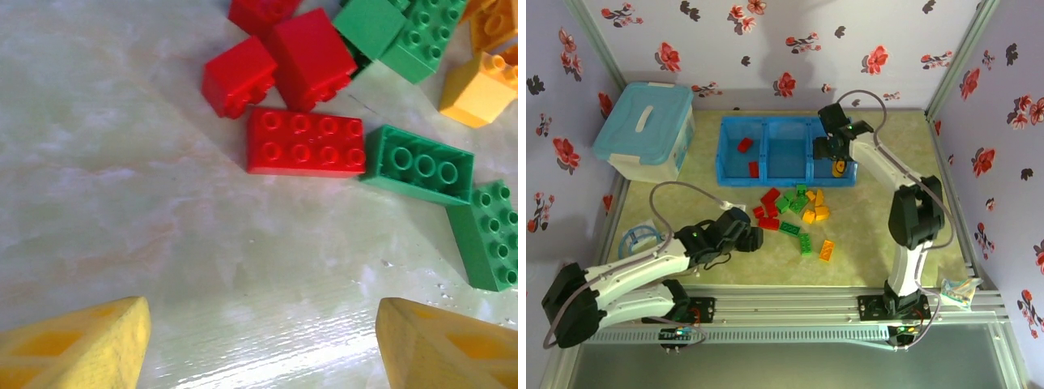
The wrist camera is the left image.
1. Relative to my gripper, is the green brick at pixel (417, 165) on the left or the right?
Right
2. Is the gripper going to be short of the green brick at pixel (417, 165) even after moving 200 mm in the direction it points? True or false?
False
